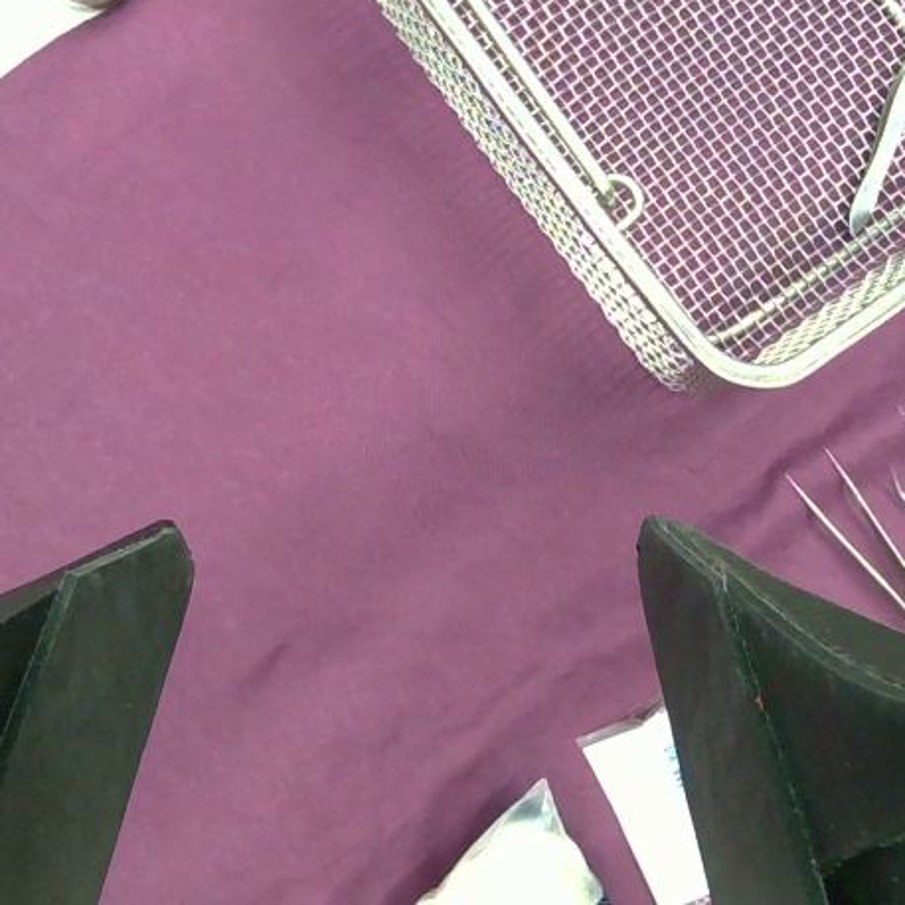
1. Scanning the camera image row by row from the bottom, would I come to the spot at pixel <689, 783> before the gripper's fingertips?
Yes.
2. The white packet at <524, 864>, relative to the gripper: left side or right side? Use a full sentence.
Aligning the TCP with the white packet at <524, 864> requires a shift to the right.
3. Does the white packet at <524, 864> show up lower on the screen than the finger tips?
Yes.
